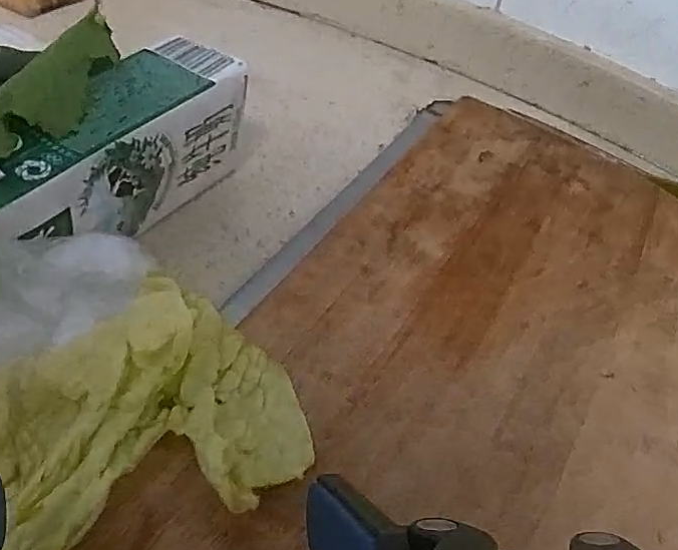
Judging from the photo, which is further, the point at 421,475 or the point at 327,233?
the point at 327,233

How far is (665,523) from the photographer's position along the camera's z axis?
0.659 feet

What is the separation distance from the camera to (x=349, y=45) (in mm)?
439

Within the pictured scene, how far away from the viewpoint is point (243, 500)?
0.595 ft

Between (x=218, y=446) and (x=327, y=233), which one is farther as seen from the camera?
(x=327, y=233)

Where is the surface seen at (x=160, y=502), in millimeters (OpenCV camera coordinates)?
(-44, 57, 178)

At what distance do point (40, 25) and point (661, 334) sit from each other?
37.7cm

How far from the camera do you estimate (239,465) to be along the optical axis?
0.183 meters

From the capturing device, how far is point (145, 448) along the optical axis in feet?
0.605

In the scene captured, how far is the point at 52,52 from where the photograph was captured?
24.7cm

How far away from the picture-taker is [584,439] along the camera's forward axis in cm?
21.8

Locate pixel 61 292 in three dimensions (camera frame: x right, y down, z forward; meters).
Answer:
(-0.077, 0.004, 0.200)

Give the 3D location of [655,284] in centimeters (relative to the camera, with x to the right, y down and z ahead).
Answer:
(12.7, 0.2, 27.9)

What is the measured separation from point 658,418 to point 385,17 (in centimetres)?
29.6

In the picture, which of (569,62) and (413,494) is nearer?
(413,494)

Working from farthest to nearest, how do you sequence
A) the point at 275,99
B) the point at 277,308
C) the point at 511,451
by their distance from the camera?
the point at 275,99 → the point at 277,308 → the point at 511,451

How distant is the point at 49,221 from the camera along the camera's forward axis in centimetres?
22.7

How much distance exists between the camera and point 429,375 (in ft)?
0.742

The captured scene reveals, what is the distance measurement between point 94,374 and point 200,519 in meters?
0.046

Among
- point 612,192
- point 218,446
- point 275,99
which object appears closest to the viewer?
point 218,446

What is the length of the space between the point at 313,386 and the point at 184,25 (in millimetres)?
297

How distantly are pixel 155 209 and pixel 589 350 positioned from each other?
0.168 meters

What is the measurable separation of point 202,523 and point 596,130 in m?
0.325
